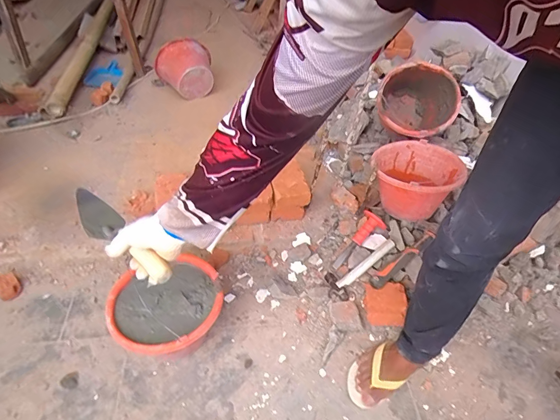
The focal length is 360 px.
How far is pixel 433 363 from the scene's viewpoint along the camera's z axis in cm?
87.6

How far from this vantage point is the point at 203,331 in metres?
0.746

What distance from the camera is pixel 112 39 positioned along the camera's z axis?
1.795 m

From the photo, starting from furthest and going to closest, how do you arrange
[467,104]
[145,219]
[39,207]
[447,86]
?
[467,104], [447,86], [39,207], [145,219]

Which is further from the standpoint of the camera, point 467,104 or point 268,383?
point 467,104

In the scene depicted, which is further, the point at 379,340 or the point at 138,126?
the point at 138,126

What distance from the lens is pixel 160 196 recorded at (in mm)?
1080

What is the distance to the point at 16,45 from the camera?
5.259 ft

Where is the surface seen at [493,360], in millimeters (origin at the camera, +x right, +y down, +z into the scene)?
(532, 377, 891)

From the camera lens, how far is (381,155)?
3.569 feet

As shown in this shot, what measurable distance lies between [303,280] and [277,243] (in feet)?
0.456

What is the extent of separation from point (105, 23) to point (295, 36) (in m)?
1.998

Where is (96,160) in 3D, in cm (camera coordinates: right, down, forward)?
(-62.2, -16.6, 121.3)

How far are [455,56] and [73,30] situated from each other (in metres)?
1.758

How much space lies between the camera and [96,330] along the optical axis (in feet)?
2.905

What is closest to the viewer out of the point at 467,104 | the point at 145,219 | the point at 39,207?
the point at 145,219

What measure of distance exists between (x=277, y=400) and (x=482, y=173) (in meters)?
0.630

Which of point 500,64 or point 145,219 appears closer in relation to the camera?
point 145,219

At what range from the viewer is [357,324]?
2.993ft

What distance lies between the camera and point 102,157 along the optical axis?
4.028 feet

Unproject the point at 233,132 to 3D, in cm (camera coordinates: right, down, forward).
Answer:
(-5.5, -9.2, 42.2)

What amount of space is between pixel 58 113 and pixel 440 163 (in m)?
1.289

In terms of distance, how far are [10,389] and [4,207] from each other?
1.651 feet
